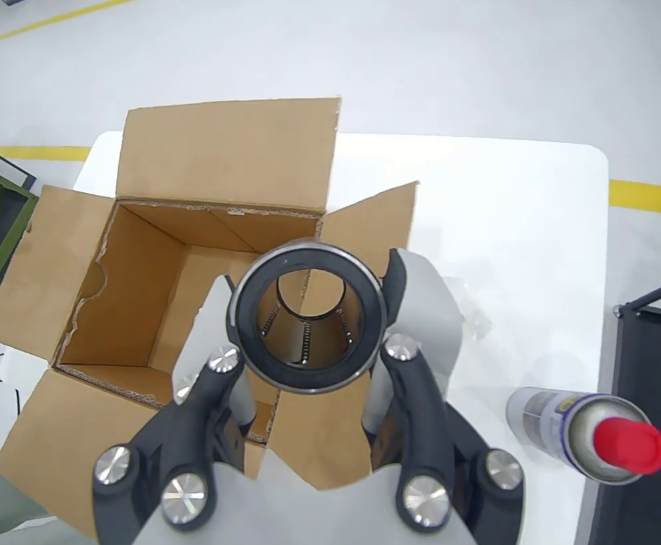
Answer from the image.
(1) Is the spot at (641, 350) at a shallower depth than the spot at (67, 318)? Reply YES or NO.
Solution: NO.
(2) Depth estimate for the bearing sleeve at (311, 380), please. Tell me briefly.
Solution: Somewhere near 0.097 m.
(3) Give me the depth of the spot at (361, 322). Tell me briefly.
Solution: Around 0.102 m.
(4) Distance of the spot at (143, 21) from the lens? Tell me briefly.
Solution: 2.105 m.
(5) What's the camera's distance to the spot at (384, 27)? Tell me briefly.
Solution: Looks like 1.541 m.
